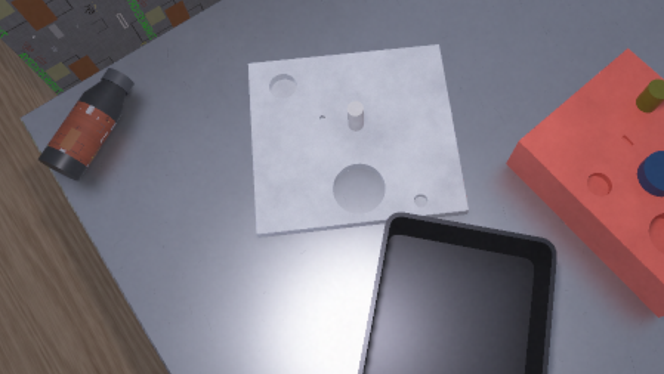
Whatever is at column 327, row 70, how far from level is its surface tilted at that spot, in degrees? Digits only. 0
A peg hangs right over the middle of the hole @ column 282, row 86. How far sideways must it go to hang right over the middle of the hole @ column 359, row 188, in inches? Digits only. 5.5
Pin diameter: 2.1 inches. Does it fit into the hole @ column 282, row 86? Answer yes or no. no
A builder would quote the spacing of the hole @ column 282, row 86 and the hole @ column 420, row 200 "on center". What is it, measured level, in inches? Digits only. 7.4
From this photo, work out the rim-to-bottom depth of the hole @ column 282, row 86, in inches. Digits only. 0.5
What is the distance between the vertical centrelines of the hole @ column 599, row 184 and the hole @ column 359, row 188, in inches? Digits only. 8.6
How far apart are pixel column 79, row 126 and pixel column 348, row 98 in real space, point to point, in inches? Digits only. 10.5
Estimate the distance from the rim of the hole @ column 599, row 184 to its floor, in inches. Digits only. 0.4
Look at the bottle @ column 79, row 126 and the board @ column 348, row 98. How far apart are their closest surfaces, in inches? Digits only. 4.7
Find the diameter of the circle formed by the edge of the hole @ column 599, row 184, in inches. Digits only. 0.9
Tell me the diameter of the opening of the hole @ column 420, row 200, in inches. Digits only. 0.5
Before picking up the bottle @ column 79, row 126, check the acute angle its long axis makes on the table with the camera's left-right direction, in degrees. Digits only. 65
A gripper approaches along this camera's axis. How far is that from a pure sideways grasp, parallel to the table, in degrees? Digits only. 72
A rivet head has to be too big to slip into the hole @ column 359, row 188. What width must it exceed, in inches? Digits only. 2.0
